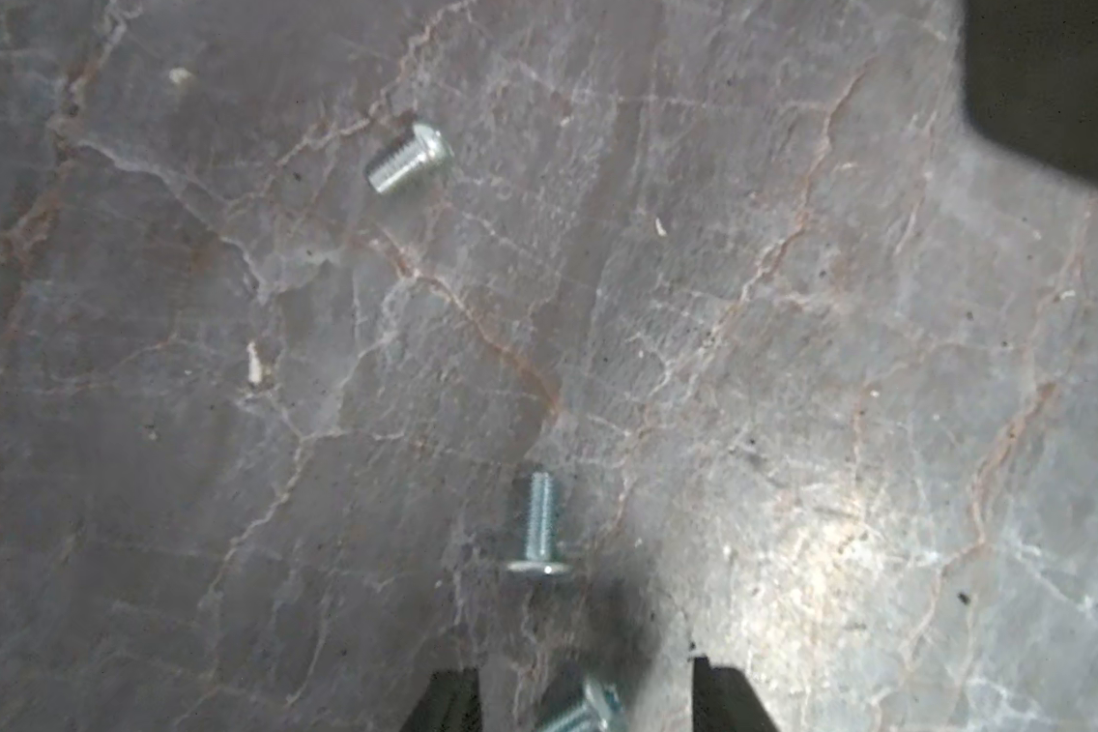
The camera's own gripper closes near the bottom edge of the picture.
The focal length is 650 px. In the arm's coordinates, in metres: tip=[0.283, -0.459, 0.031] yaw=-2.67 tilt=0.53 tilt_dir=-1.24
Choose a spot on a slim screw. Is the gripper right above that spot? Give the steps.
Slim screw: at (538, 562)
Going straight down, the gripper lands at: (567, 667)
Error right in the picture: about -0.006 m
Error up in the picture: about 0.017 m
Picture right, in the arm's axes = (cos(yaw), sin(yaw)) = (cos(-2.67), sin(-2.67)) = (-0.891, -0.454)
Picture up, in the arm's axes = (-sin(yaw), cos(yaw)) = (0.454, -0.891)
Move = error right * picture right + error up * picture up = -0.006 * (-0.891, -0.454) + 0.017 * (0.454, -0.891) = (0.013, -0.012) m
New position = tip + move = (0.283, -0.459) + (0.013, -0.012) = (0.296, -0.471) m
Length of the move = sqrt(0.013^2 + (-0.012)^2) = 0.018 m
Lined up (within 0.02 m)? 0.018 < 0.02, so yes
